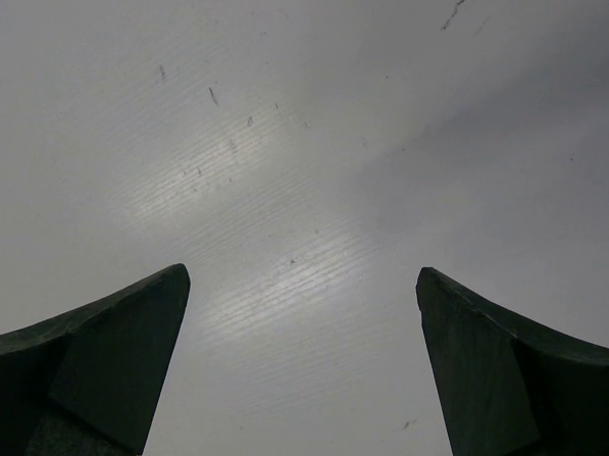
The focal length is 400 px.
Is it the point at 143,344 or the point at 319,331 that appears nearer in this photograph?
the point at 143,344

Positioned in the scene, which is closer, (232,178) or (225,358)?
(232,178)

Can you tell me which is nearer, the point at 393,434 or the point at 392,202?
the point at 392,202

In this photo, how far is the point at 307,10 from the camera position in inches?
9.16

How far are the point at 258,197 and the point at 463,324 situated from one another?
0.19 metres

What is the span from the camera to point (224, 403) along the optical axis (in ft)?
1.09

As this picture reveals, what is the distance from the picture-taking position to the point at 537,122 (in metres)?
0.23

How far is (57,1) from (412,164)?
251 millimetres

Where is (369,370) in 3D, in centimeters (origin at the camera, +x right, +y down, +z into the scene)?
(4.9, 10.6, 29.6)

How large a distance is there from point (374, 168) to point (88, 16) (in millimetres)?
209

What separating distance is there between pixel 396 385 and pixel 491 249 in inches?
4.84

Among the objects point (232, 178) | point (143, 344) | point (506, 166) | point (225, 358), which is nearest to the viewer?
point (143, 344)

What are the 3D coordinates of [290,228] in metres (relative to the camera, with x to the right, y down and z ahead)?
(-0.010, 0.000, 0.275)

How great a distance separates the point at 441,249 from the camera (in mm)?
258

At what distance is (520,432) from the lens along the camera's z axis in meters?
0.07

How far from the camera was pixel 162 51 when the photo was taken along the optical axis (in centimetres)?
25.7

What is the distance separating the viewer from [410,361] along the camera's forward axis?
0.29 metres

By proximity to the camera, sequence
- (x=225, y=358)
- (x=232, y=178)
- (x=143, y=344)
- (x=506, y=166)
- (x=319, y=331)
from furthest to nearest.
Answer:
1. (x=225, y=358)
2. (x=319, y=331)
3. (x=232, y=178)
4. (x=506, y=166)
5. (x=143, y=344)

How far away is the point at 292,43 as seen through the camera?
0.786 ft

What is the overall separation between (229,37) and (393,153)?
0.406 feet

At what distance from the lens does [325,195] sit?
26.3cm

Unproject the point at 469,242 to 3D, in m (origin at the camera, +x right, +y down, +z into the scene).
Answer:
(0.106, 0.009, 0.254)

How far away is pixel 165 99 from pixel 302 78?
9.3 centimetres
